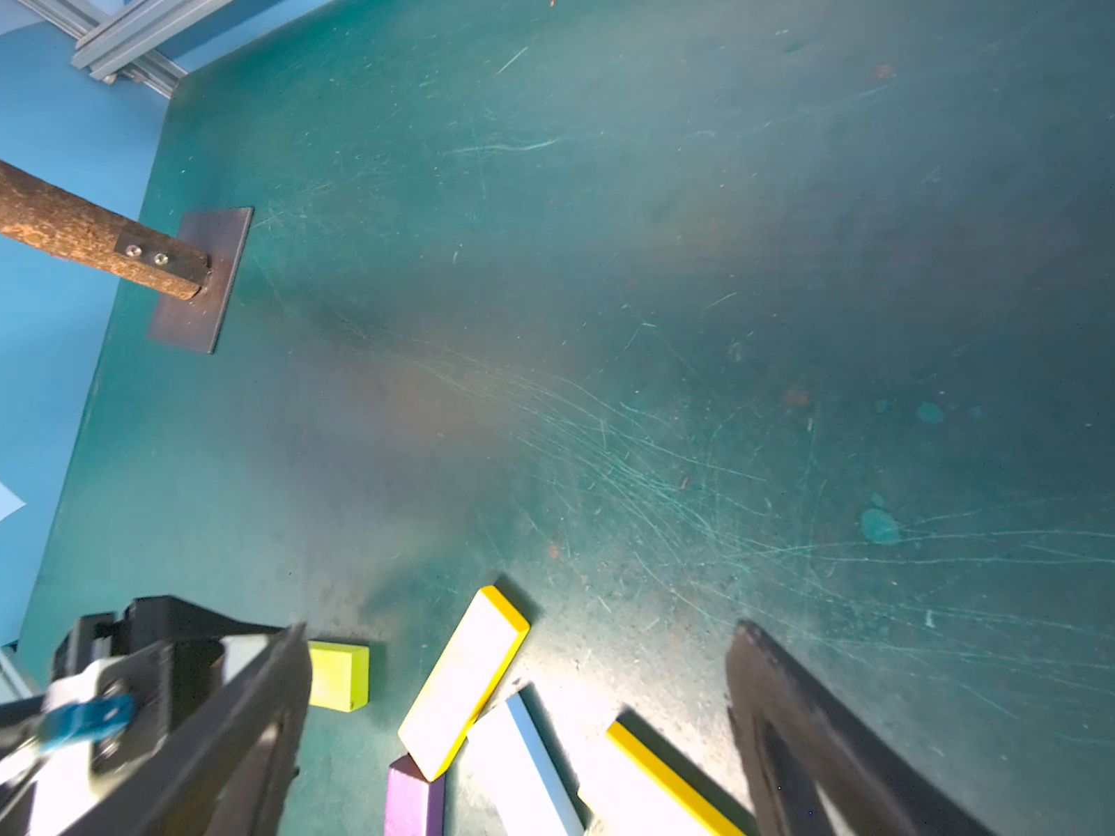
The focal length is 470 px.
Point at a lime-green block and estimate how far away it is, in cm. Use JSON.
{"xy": [338, 660], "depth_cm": 28.8}
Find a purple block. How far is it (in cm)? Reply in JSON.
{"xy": [412, 796], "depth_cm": 24.8}
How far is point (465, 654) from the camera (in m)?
0.252
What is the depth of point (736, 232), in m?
0.234
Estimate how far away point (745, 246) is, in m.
0.231
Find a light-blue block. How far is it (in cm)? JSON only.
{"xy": [515, 768], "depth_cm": 22.8}
